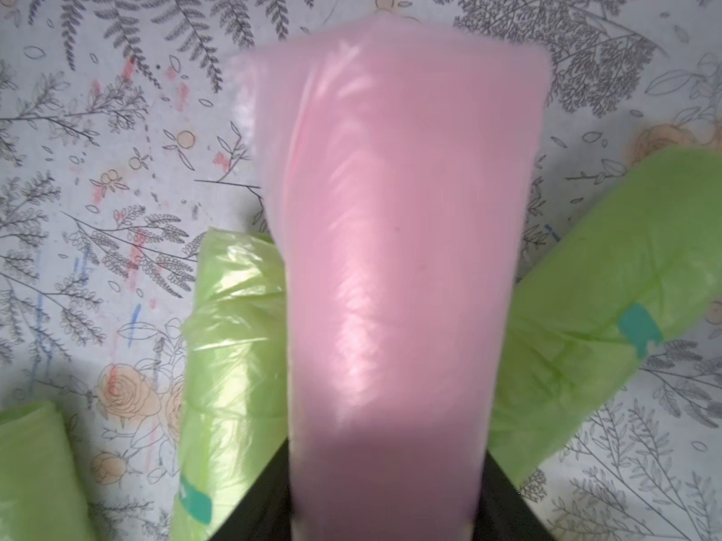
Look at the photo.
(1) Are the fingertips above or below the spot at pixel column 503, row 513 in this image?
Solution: Above.
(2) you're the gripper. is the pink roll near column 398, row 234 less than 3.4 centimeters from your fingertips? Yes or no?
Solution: No.
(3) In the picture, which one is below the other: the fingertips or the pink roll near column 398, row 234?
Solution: The fingertips.
